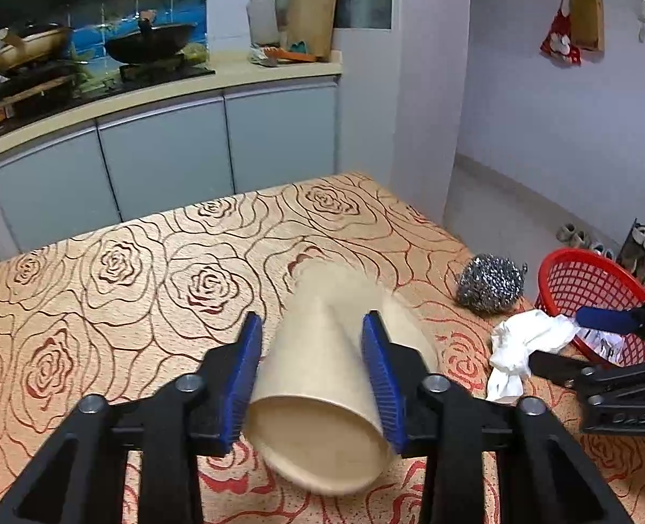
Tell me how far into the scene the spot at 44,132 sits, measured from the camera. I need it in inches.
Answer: 22.4
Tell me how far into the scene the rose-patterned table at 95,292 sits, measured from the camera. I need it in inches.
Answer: 10.6
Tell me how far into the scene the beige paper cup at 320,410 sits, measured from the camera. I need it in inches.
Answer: 3.6
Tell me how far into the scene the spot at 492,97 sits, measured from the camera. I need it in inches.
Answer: 70.9
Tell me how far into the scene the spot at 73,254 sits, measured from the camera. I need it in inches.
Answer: 12.2
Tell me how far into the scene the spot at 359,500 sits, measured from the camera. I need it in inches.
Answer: 6.0
